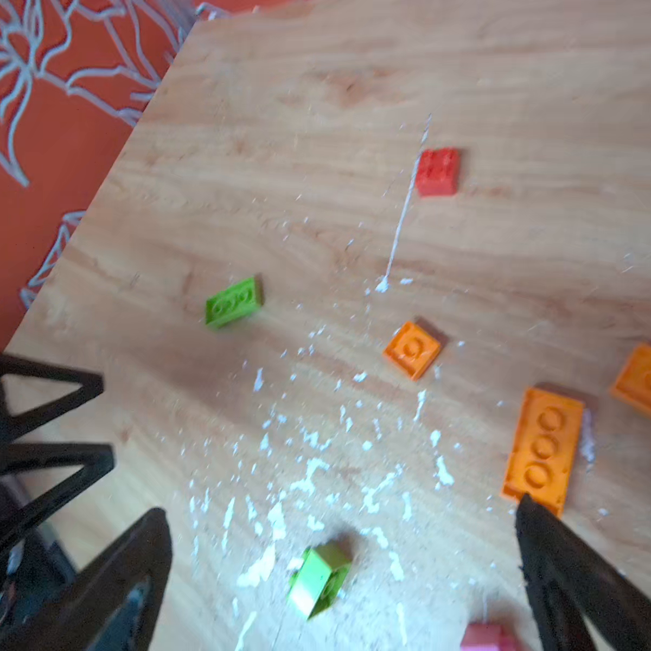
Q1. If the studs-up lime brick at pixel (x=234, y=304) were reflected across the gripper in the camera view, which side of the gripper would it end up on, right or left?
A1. Right.

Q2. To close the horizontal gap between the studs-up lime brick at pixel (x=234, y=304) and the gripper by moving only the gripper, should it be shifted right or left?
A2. Left.

